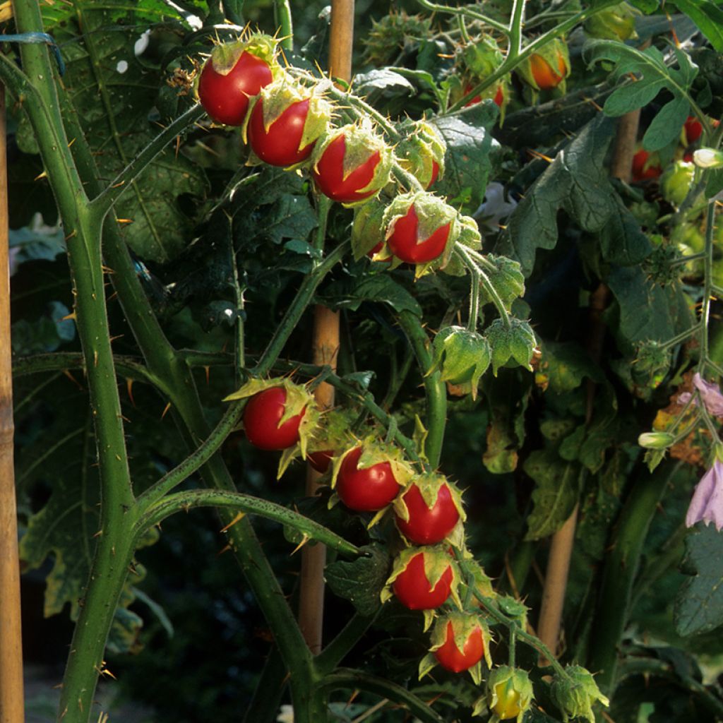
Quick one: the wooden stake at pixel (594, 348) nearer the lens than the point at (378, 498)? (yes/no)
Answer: no
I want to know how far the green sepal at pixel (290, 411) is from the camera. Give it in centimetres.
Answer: Maybe 41.1 centimetres.
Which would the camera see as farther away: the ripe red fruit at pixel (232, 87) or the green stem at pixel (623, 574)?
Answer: Farther: the green stem
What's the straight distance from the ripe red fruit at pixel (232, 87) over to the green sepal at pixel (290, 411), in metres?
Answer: My estimate is 0.091 metres.
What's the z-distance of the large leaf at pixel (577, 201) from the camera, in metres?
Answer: Somewhere near 0.464 metres.
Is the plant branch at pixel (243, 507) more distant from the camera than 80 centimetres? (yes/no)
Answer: no
